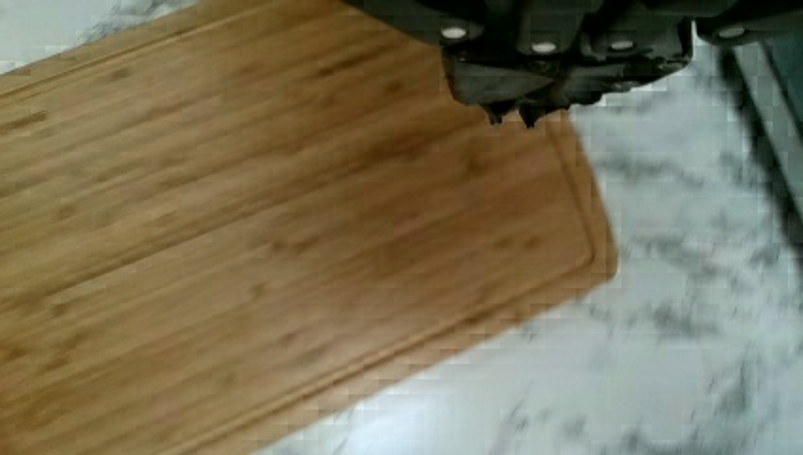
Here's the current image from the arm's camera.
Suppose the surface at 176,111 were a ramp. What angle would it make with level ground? around 2 degrees
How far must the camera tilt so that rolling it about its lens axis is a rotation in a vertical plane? around 76 degrees
